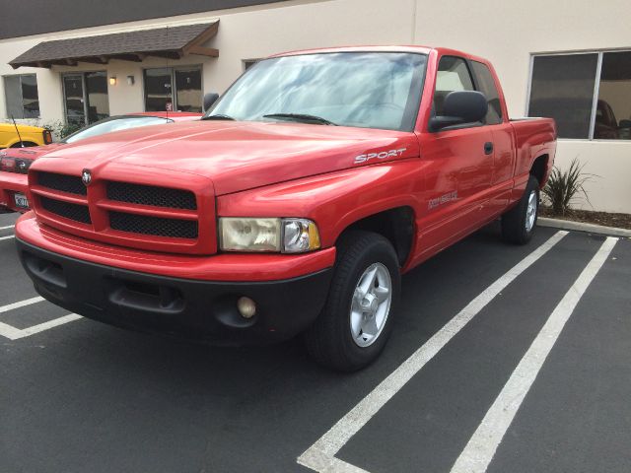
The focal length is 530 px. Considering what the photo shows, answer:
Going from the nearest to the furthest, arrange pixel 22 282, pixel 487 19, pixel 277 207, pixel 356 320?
pixel 277 207, pixel 356 320, pixel 22 282, pixel 487 19

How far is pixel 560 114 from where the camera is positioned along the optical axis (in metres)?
8.48

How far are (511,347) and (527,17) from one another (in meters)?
6.62

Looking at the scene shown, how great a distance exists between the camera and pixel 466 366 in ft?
10.7

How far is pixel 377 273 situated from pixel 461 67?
2273 mm

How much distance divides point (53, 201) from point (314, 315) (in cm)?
161

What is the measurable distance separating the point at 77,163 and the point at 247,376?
1.50 meters

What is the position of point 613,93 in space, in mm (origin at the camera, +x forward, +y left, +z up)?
(7965, -4470, 2150)

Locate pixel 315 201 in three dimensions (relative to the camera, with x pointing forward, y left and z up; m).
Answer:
(2.48, 0.00, 0.16)

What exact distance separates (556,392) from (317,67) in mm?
2660

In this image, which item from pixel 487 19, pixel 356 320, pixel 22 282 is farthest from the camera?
pixel 487 19

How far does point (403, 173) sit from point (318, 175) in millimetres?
669

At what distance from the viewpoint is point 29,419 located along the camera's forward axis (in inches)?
105

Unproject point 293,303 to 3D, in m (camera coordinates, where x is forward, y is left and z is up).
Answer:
(2.42, 0.10, -0.30)

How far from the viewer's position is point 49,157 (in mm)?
2982

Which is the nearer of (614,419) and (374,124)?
(614,419)

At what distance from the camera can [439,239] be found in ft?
12.5

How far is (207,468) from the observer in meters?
2.32

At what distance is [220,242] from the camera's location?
2.41 m

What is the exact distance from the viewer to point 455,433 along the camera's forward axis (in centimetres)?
258

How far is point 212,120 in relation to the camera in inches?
151

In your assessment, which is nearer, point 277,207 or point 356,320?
point 277,207
